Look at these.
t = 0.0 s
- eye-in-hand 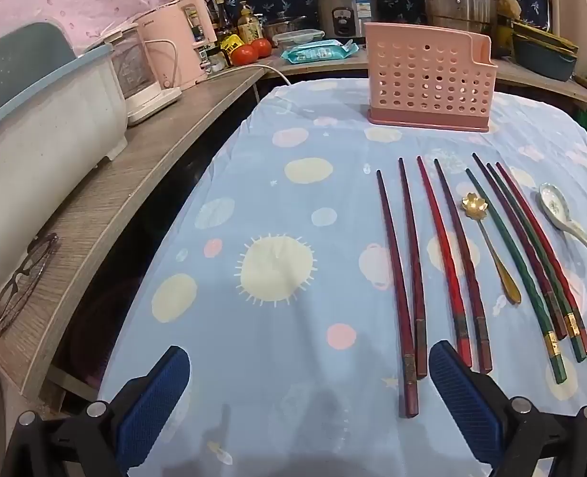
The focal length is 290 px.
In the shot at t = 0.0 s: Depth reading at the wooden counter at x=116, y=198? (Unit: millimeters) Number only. 289
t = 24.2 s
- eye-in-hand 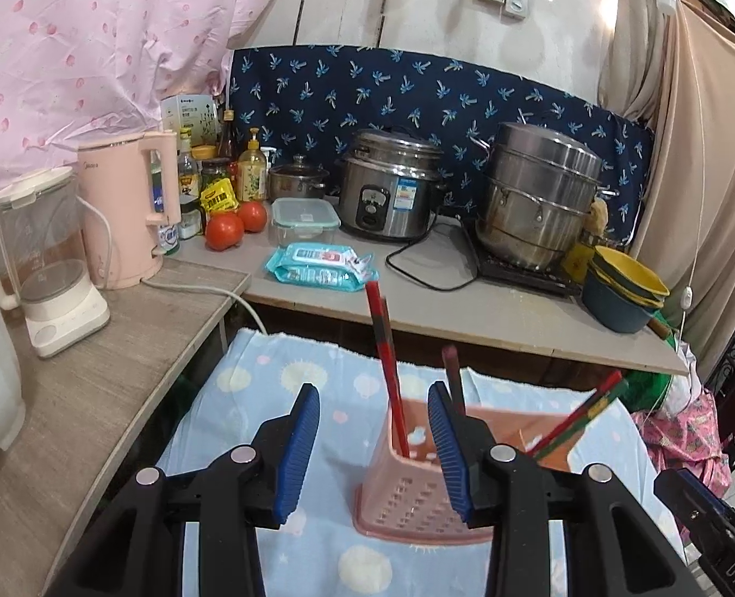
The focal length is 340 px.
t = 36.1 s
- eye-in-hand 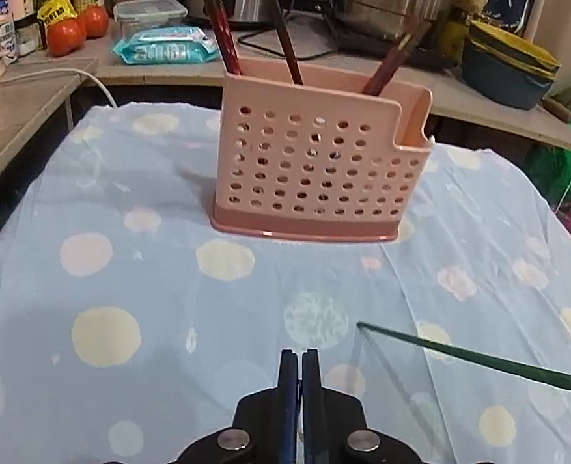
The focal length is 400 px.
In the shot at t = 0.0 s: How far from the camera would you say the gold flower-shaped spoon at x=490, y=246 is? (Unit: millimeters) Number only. 209
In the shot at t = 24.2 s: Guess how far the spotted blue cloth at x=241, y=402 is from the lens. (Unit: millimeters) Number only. 367
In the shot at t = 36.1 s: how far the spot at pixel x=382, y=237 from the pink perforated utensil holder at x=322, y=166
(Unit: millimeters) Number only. 108
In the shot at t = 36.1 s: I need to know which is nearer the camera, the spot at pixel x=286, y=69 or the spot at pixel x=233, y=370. spot at pixel x=233, y=370
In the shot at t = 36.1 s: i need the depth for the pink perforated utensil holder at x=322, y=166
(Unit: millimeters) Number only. 325
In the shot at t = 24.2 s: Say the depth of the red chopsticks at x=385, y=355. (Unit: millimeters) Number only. 211
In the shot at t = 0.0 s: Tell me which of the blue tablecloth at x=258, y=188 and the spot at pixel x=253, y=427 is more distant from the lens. blue tablecloth at x=258, y=188
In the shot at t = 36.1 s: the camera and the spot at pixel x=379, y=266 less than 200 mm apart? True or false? False
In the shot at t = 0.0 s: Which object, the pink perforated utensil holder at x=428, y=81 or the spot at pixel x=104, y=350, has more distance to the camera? spot at pixel x=104, y=350
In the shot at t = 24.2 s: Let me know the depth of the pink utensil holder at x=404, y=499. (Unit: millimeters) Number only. 221
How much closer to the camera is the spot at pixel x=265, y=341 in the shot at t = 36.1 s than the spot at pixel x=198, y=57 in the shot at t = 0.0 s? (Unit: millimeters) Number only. 337
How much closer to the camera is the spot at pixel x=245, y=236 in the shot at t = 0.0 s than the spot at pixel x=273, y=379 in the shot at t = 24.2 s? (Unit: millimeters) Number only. 147
